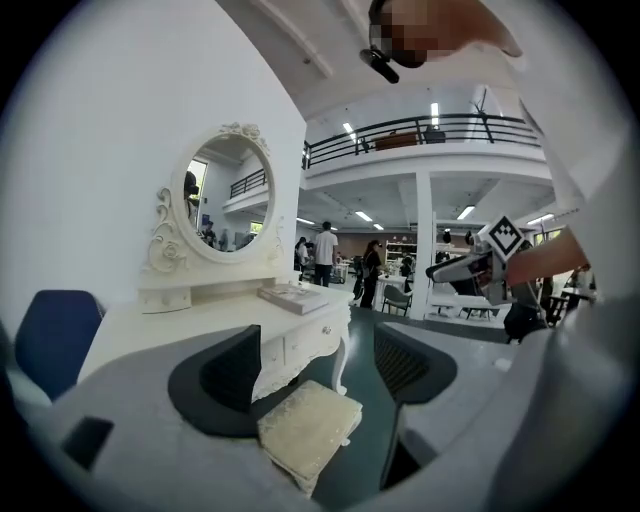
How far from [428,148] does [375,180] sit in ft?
3.628

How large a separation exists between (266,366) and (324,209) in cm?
523.4

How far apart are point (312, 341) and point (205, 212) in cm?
68.4

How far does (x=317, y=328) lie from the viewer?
21.20 inches

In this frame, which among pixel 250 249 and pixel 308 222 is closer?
pixel 250 249

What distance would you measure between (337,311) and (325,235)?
234.3 centimetres

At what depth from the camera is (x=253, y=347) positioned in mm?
71

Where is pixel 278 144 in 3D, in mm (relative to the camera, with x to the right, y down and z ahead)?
(-257, -670, 801)

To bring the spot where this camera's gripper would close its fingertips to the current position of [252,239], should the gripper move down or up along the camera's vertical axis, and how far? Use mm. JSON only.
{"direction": "up", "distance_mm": 121}

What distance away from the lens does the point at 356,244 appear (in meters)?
6.433

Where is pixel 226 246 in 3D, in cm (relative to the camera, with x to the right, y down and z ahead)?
(-43.3, -2.7, 63.3)

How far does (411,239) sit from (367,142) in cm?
457.2

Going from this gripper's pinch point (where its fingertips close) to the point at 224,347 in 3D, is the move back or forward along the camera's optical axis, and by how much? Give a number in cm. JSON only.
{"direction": "back", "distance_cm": 5.7}

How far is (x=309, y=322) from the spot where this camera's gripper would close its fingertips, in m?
0.421

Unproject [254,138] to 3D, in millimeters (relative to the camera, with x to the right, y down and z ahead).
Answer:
(-340, -592, 636)

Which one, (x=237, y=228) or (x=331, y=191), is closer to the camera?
(x=237, y=228)

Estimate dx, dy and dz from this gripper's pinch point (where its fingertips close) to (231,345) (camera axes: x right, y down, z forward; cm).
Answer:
(-4.8, -1.1, -5.4)

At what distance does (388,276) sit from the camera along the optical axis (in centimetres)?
330.1

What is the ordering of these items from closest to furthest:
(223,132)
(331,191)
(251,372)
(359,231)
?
(251,372) → (223,132) → (331,191) → (359,231)

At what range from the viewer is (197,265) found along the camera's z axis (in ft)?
1.662

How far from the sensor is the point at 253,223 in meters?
0.752

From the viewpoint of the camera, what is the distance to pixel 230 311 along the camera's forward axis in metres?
0.452

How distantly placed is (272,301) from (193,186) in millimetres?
576

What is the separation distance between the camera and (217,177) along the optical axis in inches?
22.02

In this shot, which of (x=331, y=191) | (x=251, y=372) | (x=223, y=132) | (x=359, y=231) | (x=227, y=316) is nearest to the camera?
(x=251, y=372)

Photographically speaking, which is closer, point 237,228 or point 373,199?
point 237,228

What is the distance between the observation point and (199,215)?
51.9 cm
